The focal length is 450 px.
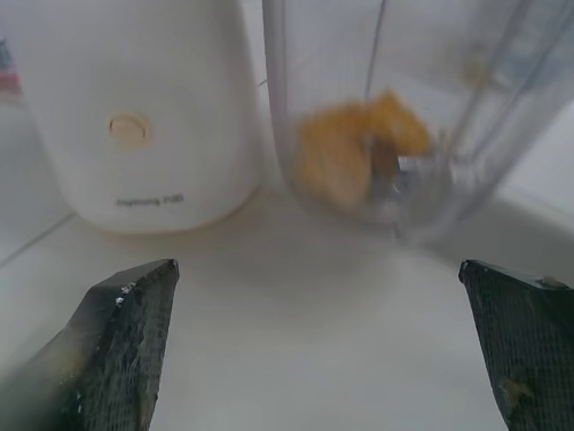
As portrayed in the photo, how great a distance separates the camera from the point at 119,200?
0.812 feet

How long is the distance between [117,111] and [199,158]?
48 millimetres

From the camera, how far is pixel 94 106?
0.211 meters

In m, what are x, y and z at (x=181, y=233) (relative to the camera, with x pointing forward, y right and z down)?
(0.271, -0.064, 0.011)

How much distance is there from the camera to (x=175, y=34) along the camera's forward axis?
20.0 centimetres

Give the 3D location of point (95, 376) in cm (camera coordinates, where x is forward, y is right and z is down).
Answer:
(5.8, -2.5, 2.1)

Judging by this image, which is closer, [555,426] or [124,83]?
[555,426]

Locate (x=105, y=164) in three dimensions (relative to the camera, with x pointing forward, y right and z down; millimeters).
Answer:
(232, -94, -27)

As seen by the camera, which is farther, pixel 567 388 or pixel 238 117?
pixel 238 117

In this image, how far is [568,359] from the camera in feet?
0.214

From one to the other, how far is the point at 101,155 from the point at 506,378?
20.9 cm

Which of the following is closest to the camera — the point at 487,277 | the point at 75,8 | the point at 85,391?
the point at 85,391

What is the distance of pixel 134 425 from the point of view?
71mm

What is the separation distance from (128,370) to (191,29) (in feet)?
0.569

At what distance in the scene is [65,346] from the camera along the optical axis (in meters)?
0.060

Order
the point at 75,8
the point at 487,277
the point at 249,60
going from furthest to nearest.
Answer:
the point at 249,60 → the point at 75,8 → the point at 487,277

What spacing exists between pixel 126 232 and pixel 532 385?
0.767 ft

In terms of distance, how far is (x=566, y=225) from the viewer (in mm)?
270

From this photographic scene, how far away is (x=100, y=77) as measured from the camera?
0.661 ft

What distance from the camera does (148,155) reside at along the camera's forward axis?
22.8cm

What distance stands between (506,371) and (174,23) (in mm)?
184

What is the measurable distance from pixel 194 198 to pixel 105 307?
18.8cm

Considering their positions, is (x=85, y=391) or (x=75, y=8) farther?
(x=75, y=8)
